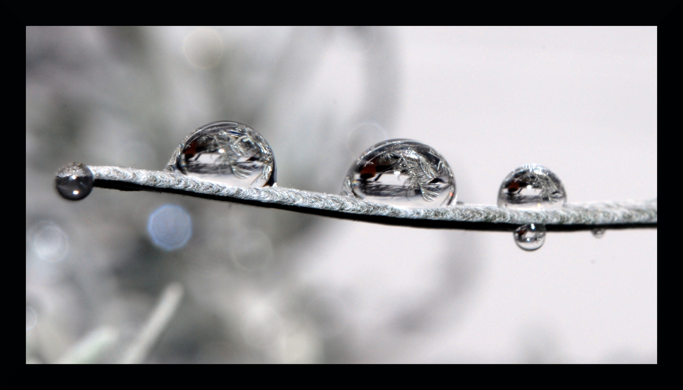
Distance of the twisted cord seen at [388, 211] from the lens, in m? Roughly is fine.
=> 0.02 m
